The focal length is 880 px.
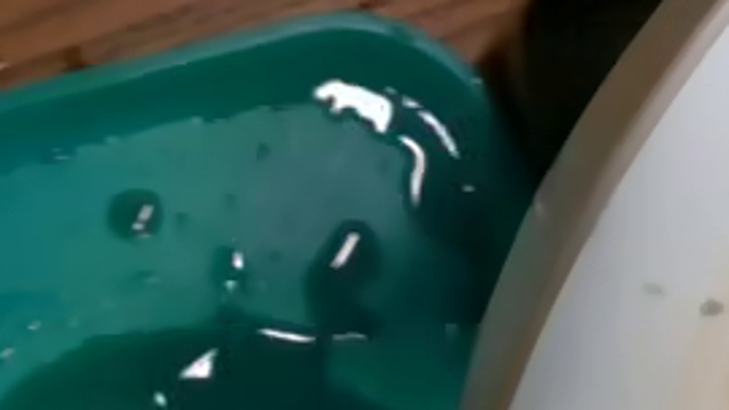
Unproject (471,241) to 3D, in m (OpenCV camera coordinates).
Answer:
(0.030, 0.010, 0.236)

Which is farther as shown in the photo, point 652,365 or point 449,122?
point 449,122

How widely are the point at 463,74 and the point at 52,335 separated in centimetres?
12.2

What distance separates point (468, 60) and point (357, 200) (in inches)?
2.00

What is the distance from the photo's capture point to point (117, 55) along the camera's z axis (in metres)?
0.236

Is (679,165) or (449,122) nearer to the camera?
(679,165)

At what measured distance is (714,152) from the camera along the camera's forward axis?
0.098 meters

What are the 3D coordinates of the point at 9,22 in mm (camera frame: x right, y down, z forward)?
(-90, -47, 234)

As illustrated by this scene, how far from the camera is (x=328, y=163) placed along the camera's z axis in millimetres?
235

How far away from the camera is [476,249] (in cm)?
23.6

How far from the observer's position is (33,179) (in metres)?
0.228

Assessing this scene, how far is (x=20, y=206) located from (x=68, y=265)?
19 mm

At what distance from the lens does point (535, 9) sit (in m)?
0.203

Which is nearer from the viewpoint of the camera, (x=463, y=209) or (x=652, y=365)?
(x=652, y=365)

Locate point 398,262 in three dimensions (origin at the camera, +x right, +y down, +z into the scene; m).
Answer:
(0.010, 0.015, 0.234)

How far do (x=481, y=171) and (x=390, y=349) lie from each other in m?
0.053

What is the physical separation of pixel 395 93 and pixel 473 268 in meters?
0.052

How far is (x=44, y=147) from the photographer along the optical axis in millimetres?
227

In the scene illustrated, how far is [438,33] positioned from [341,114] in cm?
3.7

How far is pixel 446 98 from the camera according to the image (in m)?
0.231

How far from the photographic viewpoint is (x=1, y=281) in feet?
0.737
